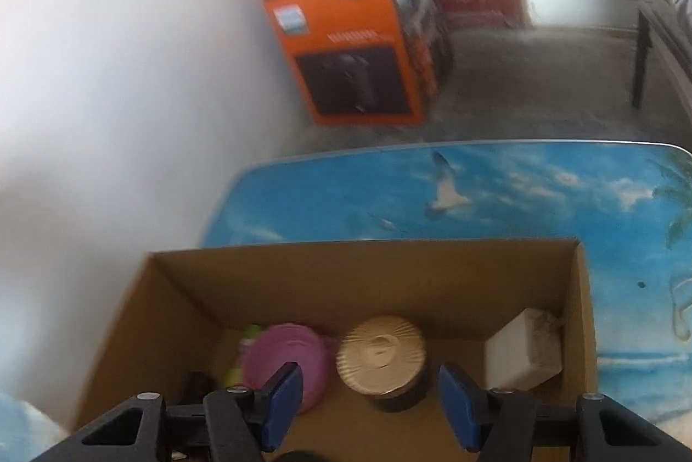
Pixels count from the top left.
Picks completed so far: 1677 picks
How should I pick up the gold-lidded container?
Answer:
Grip it gently around its sides and lift it straight up, keeping it level.
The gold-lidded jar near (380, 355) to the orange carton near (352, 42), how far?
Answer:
Around 42.9 inches
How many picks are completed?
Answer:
1677 picks
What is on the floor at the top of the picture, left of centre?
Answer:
An orange box with a dark panel
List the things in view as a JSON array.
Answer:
["cardboard box", "gold-lidded container", "round purple object", "white block-shaped object", "orange box", "beach-print table", "gripper fingers"]
